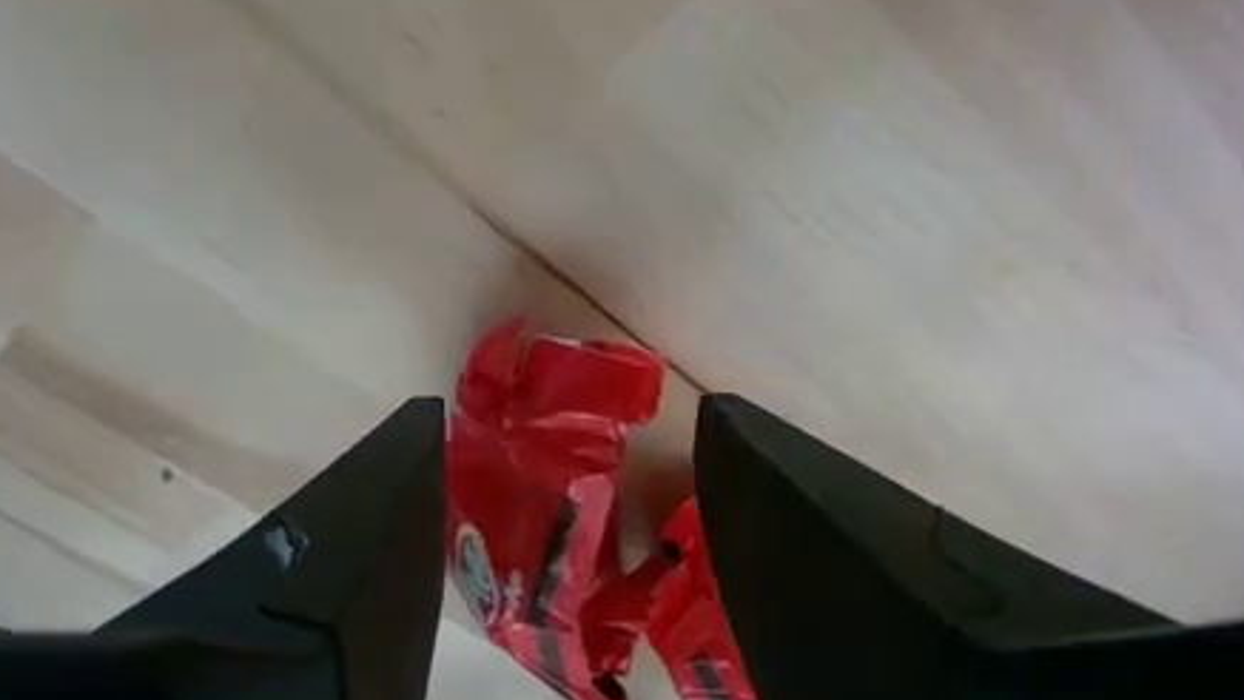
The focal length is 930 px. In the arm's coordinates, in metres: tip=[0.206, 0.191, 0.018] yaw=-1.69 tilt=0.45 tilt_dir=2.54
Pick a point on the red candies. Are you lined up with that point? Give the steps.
Red candies: at (556, 490)
Going straight down, the gripper lands at: (600, 421)
Offset right in the picture ~ -0.004 m
Offset up in the picture ~ -0.007 m
Picture right, in the arm's axes = (cos(yaw), sin(yaw)) = (cos(-1.69), sin(-1.69)) = (-0.119, -0.993)
Picture up, in the arm's axes = (-sin(yaw), cos(yaw)) = (0.993, -0.119)
Move = offset right * picture right + offset up * picture up = -0.004 * (-0.119, -0.993) + (-0.007) * (0.993, -0.119) = (-0.006, 0.005) m
Target = tip + move = (0.206, 0.191) + (-0.006, 0.005) = (0.200, 0.196) m
Length of the move = sqrt((-0.006)**2 + 0.005**2) = 0.008 m
Lined up (within 0.02 m)? 0.008 < 0.02, so yes
